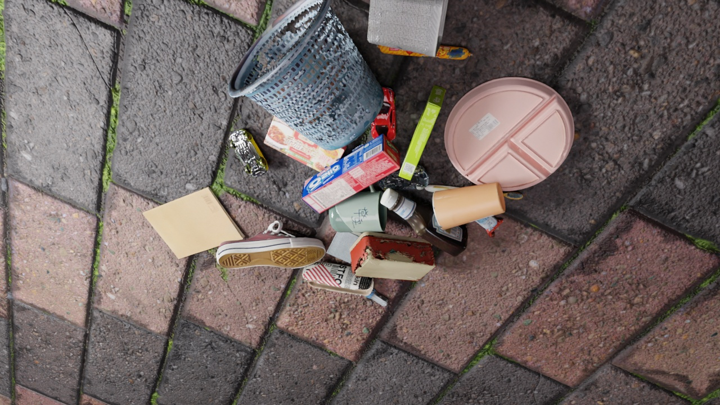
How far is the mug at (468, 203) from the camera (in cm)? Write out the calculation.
Edge pixels: (433, 212), (503, 193)
Physical size ≈ 13.7 cm
Size in the image = √((503 - 433)² + (212 - 193)²) = 73 px
Focal length ≈ 520 px
Depth = focal length × physical size / size in the image = 520 × 13.7 / 73 = 97.6 cm
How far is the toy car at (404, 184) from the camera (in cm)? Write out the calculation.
Edge pixels: (379, 187), (427, 174)
Physical size ≈ 10.0 cm
Size in the image = √((427 - 379)² + (187 - 174)²) = 50 px
Depth = focal length × physical size / size in the image = 520 × 10.0 / 50 = 104.0 cm
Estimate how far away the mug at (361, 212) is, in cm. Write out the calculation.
Edge pixels: (328, 211), (387, 211)
Physical size ≈ 12.2 cm
Size in the image = 387 - 328 = 59 px
Depth = focal length × physical size / size in the image = 520 × 12.2 / 59 = 107.5 cm
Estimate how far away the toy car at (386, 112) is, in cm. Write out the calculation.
Edge pixels: (389, 88), (386, 138)
Physical size ≈ 9.4 cm
Size in the image = √((389 - 386)² + (138 - 88)²) = 50 px
Depth = focal length × physical size / size in the image = 520 × 9.4 / 50 = 97.8 cm
